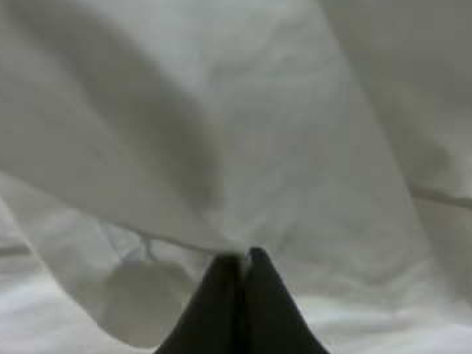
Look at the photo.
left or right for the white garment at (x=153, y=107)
left

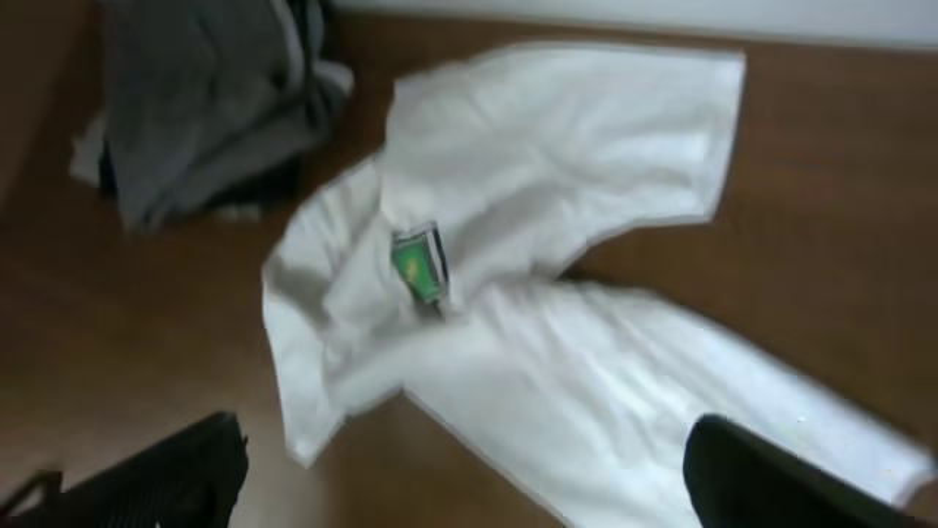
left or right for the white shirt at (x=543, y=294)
right

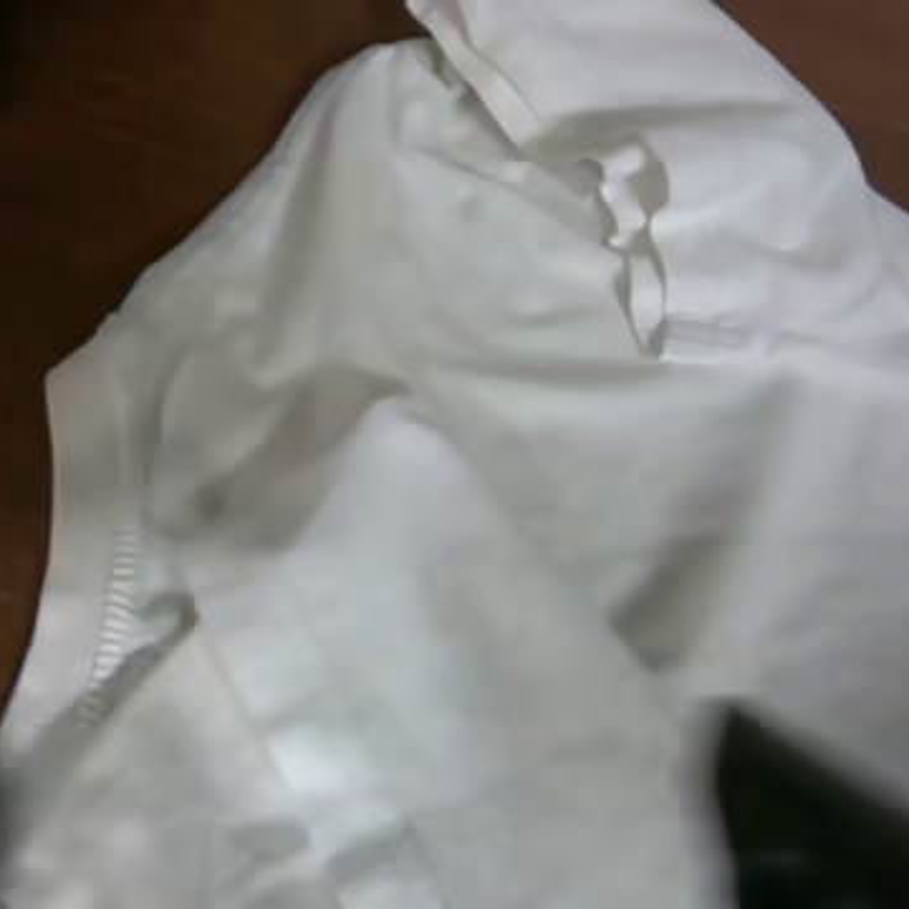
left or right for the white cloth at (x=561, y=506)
right

